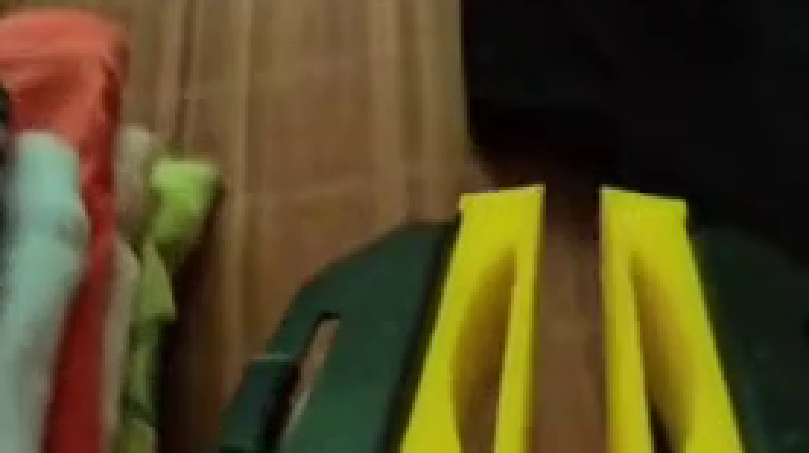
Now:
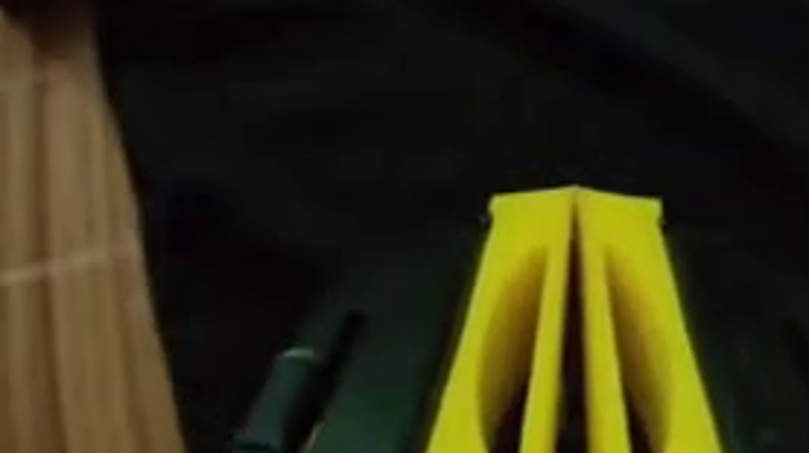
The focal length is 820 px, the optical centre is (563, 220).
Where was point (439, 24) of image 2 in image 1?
out of view
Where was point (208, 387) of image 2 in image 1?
out of view
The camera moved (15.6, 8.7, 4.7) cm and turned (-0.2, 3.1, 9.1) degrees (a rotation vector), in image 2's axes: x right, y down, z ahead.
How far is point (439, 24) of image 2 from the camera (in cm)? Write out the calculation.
Match in image 1: out of view, so can't triangulate
Estimated depth ≈ 23.2 cm
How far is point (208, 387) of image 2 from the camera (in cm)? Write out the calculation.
Match in image 1: out of view, so can't triangulate
Estimated depth ≈ 19.8 cm
